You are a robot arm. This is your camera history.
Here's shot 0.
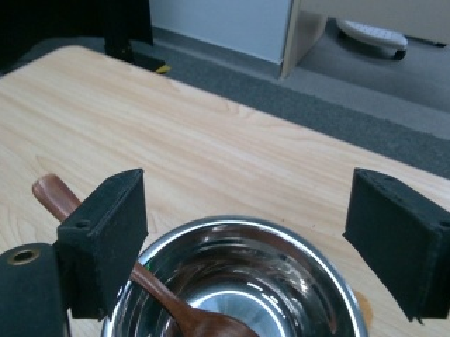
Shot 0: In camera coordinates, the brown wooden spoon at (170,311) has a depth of 17cm.
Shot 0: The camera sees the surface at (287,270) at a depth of 19cm.
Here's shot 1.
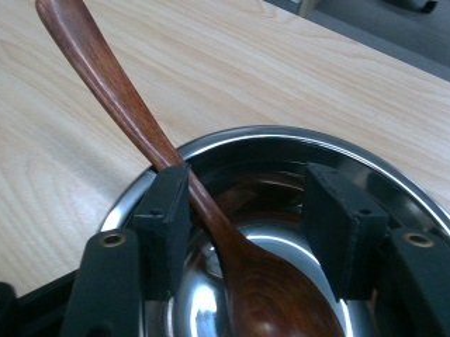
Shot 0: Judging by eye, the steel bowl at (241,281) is 21cm from the camera.
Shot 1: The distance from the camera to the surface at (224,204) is 13cm.
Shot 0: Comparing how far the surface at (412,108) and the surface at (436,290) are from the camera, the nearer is the surface at (436,290).
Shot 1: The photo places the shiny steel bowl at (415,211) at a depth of 12cm.
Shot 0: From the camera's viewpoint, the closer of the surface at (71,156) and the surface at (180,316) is the surface at (180,316).
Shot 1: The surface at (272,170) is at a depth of 12cm.
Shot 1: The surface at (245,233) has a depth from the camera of 14cm.
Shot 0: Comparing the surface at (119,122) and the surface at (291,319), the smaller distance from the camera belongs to the surface at (291,319).
